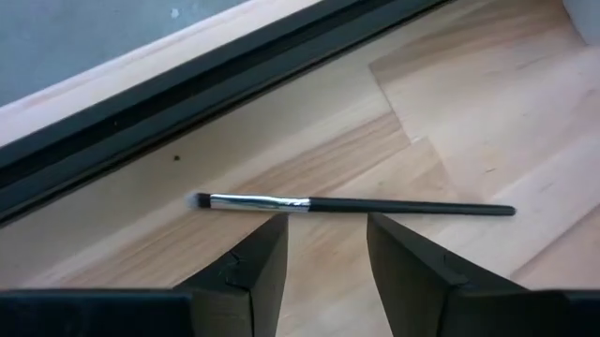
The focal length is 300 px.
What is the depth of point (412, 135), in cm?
14.7
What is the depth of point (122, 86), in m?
0.118
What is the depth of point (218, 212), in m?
0.130
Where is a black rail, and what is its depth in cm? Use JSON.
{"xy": [187, 94], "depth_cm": 11.8}
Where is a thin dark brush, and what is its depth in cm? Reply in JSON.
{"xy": [356, 205], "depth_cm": 13.7}
